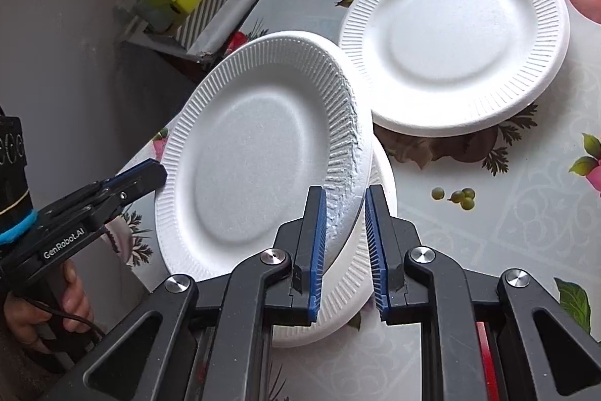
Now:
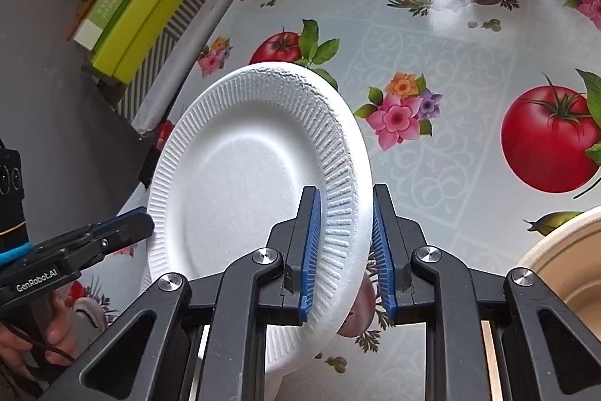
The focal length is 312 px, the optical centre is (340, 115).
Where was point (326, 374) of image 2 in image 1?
[450, 218]
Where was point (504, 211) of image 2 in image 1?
[584, 38]
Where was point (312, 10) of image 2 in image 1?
out of view
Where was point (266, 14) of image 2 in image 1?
out of view
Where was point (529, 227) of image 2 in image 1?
out of view
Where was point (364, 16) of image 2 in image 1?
out of view
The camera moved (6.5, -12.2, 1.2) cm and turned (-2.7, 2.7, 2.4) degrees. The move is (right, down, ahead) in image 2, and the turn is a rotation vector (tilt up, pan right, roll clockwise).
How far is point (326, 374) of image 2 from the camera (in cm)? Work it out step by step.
Same point in image 1: (450, 218)
Lens distortion: too large to triangulate
Estimated depth ≈ 15.1 cm
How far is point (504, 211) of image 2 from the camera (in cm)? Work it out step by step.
Same point in image 1: (584, 38)
Lens distortion: too large to triangulate
Estimated depth ≈ 15.3 cm
